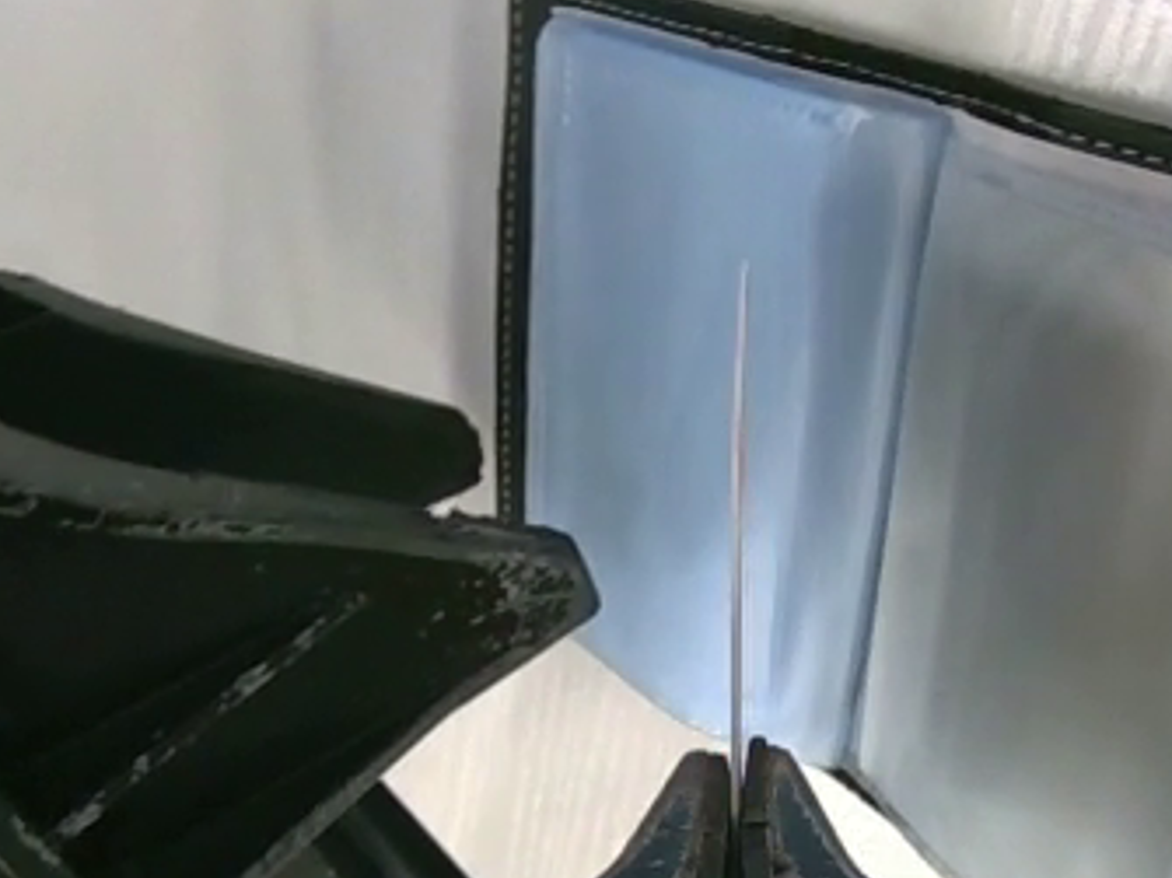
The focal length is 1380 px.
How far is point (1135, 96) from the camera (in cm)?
14.8
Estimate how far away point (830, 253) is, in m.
0.174
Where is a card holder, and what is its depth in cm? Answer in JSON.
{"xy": [1152, 432], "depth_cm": 14.8}
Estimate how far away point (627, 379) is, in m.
0.205
